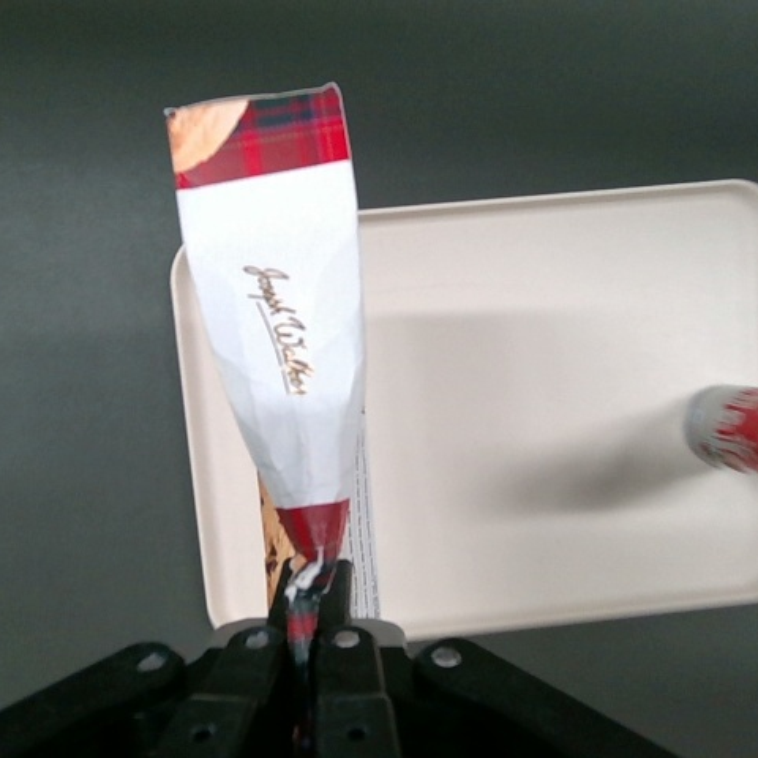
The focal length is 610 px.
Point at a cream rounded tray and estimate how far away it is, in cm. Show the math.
Position in the image: (547, 330)
Endpoints: (565, 195), (600, 617)
Size in pixels = √((600 − 565)² + (617 − 195)²) = 423 px
Real size ≈ 26.8 cm
Depth = focal length × real size ÷ size in pixels = 610 × 26.8 ÷ 423 = 38.6 cm
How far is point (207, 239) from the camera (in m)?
0.124
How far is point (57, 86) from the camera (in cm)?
36.7
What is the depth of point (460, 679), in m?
0.102
